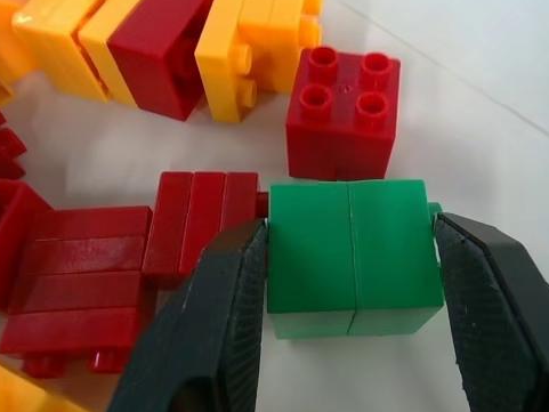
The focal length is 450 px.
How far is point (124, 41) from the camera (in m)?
0.13
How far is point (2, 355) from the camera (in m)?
0.11
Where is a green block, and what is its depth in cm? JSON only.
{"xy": [312, 303], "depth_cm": 9.5}
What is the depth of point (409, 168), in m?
0.15
